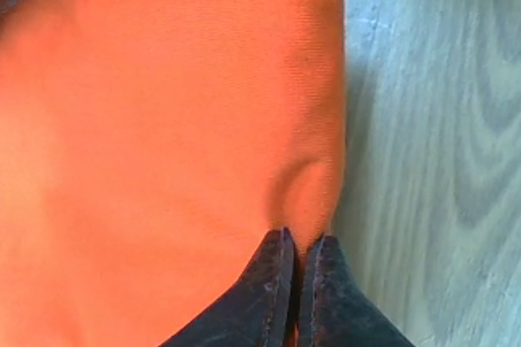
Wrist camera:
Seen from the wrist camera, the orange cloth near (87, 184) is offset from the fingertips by 6.4 centimeters to the left.
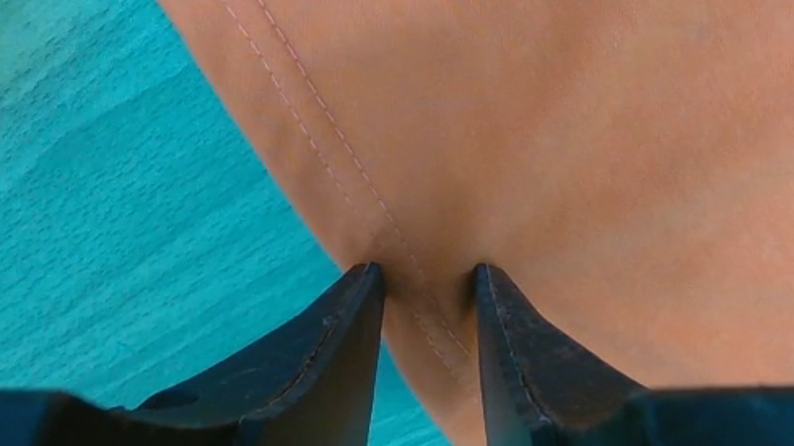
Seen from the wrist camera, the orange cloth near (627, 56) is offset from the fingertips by 4.1 centimeters to the right.
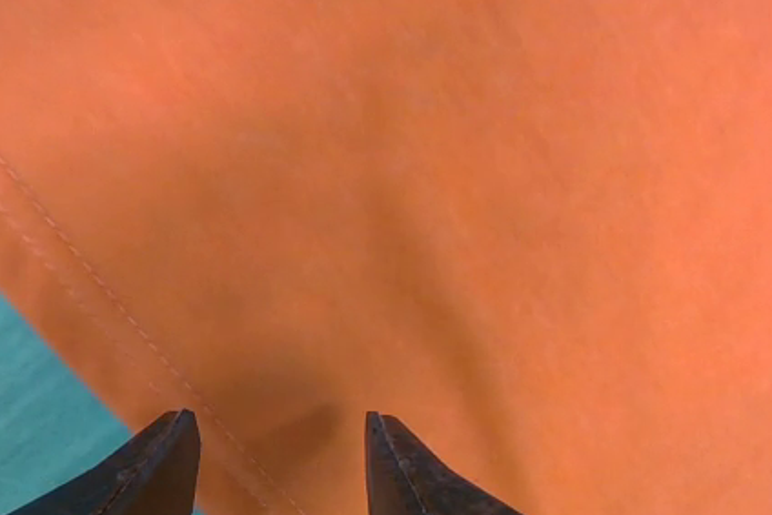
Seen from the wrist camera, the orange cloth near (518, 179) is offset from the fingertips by 4.9 centimeters to the right.
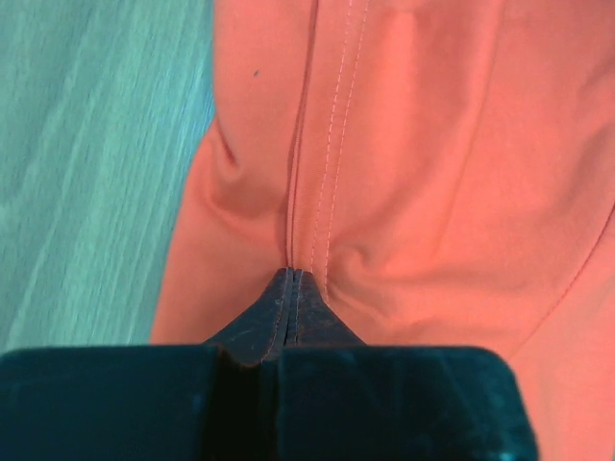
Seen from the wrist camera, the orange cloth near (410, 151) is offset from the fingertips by 4.6 centimeters to the right.
